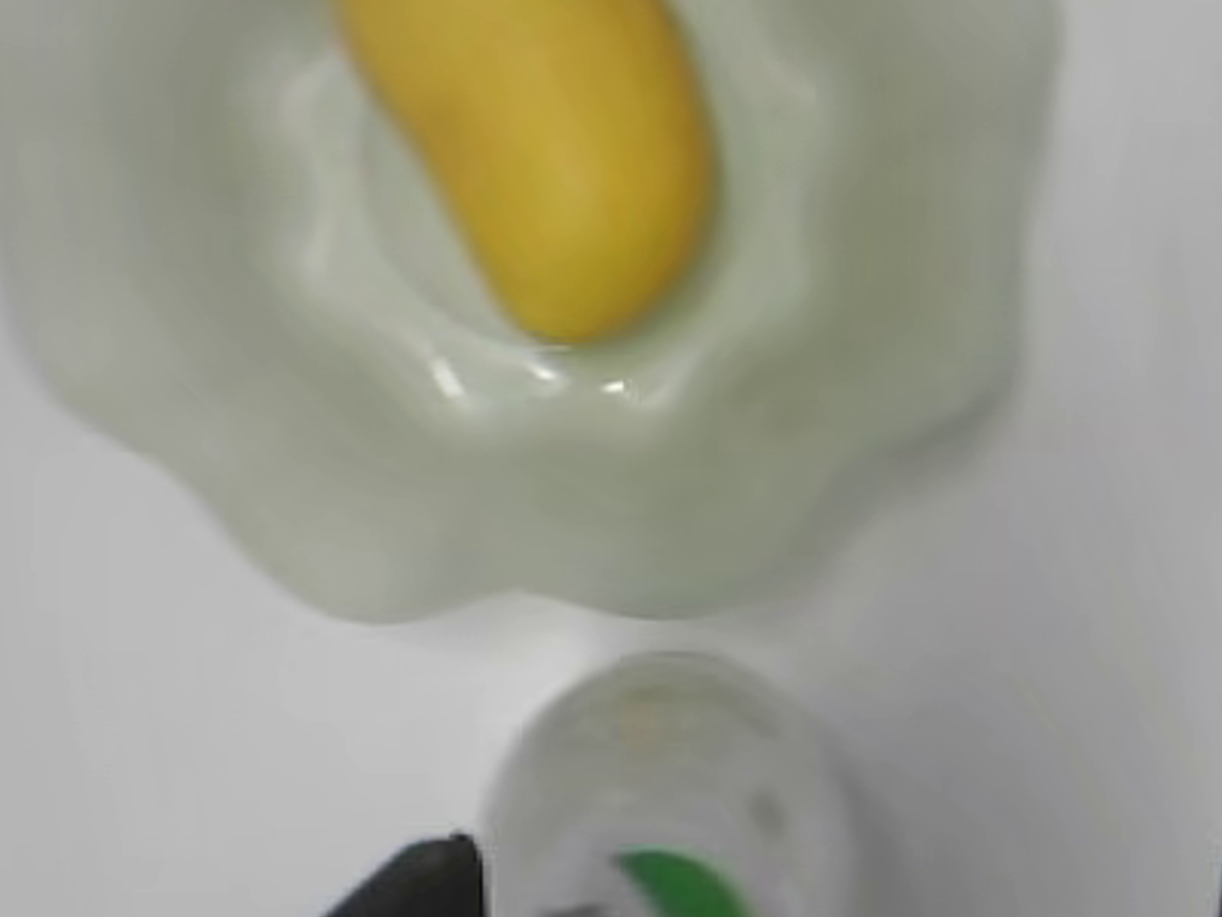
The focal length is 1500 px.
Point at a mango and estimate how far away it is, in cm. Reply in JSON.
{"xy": [505, 19], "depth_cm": 29.0}
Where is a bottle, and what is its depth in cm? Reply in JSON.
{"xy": [670, 835], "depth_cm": 17.5}
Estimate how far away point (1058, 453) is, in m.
0.346
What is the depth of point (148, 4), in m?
0.302
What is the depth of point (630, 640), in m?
0.339
